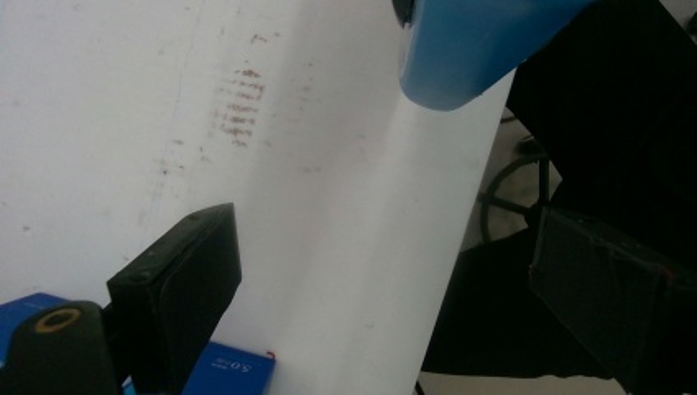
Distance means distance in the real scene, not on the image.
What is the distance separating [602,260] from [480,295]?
42.6 centimetres

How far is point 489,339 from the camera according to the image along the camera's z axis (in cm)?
45.0

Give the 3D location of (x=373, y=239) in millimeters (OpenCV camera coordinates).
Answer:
(26, 41, 346)

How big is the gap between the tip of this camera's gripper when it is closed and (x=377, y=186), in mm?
232

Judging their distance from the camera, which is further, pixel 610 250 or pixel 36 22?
pixel 36 22

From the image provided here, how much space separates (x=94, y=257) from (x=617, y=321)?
0.41 m

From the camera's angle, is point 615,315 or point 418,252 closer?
point 615,315

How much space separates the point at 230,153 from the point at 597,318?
322 mm

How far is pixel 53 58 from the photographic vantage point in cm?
33.8

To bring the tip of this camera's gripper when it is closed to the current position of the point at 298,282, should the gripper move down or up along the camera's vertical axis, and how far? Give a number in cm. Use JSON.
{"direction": "down", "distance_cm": 7.7}

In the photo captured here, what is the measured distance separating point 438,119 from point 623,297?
29.1cm

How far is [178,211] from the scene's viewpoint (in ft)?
1.14

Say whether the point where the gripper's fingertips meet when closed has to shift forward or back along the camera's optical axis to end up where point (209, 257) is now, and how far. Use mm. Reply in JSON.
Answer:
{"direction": "back", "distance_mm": 29}

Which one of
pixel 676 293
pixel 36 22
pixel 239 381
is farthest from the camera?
pixel 36 22

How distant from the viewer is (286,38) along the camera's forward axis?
0.34m

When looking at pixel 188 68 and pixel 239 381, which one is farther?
pixel 188 68

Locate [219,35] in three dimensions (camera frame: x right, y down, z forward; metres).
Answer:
(-0.121, -0.154, 0.336)

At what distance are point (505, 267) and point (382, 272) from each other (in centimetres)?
20.6

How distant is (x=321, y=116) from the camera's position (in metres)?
0.34

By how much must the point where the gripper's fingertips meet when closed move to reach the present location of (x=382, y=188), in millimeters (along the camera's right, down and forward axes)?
(23, -15, 231)

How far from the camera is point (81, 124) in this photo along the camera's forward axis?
0.34 m

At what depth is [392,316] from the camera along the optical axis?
0.35m

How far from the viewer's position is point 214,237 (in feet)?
0.28

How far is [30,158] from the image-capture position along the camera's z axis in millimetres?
344

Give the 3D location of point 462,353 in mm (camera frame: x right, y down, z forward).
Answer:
(151, 202, 461)

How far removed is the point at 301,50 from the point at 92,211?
0.844 ft

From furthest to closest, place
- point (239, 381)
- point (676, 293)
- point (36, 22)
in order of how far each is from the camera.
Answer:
point (36, 22) → point (239, 381) → point (676, 293)
